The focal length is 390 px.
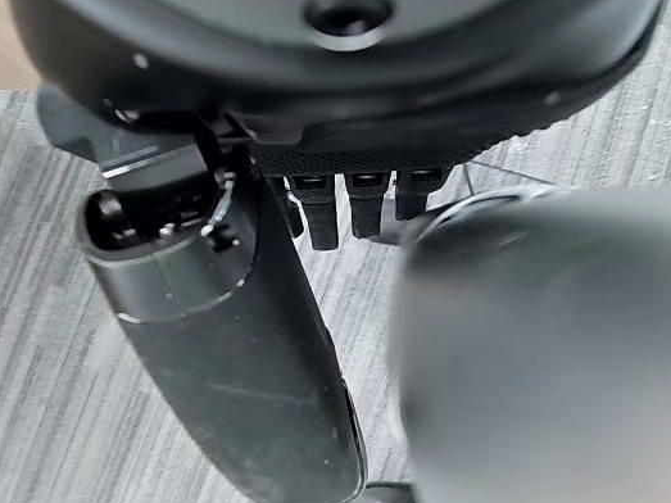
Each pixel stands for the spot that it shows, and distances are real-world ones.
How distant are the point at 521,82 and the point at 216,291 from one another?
0.055m

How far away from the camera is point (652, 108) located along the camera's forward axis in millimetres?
560

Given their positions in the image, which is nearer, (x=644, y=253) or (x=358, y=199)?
(x=358, y=199)

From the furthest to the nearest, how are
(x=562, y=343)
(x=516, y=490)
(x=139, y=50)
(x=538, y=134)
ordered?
(x=538, y=134) → (x=562, y=343) → (x=516, y=490) → (x=139, y=50)

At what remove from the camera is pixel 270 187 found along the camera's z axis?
0.240 feet

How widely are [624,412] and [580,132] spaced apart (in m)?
0.580

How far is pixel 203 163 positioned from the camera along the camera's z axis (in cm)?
6.2

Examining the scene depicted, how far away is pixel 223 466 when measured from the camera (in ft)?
0.252

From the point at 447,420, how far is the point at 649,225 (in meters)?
0.117

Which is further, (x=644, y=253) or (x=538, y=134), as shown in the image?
(x=538, y=134)

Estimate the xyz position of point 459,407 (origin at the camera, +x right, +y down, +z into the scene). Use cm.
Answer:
(3.9, 4.9, 12.0)

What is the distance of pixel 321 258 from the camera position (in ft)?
1.981

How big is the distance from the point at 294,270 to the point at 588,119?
64.3cm

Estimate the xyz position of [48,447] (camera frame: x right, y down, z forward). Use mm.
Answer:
(-482, 328, 615)

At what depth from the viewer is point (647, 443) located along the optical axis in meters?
0.094

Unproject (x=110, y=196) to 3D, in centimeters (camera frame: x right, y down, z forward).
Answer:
(-3.7, -0.9, 6.3)

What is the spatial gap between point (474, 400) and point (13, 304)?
0.815m

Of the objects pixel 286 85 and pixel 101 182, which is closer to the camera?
pixel 286 85

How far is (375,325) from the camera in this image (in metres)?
0.578

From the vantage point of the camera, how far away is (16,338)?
649 millimetres

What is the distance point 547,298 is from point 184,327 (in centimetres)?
12.8

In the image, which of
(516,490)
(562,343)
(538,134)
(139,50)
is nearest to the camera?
(139,50)

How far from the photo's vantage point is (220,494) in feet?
1.878
